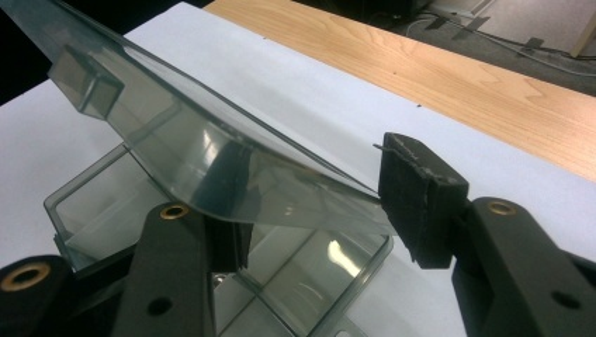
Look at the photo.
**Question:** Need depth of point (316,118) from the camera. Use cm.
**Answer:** 26.5 cm

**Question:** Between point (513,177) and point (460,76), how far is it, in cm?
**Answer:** 13.1 cm

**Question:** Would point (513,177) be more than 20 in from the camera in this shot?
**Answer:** no

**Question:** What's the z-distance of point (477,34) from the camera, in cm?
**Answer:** 135.0 cm

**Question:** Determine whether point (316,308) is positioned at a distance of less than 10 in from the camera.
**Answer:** yes

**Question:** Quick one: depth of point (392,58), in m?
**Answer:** 0.323 m

